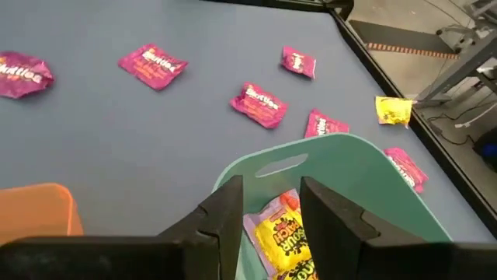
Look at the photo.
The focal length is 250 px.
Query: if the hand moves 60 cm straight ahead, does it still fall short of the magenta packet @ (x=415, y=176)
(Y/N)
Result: N
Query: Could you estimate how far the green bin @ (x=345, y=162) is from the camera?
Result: about 26.6 cm
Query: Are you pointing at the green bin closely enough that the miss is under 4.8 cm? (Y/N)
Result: N
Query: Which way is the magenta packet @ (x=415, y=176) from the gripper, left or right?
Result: right
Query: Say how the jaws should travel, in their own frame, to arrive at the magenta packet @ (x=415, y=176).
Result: right 25.7 cm, down 14.1 cm, forward 26.5 cm
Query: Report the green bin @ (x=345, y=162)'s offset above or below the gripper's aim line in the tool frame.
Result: down 6.0 cm
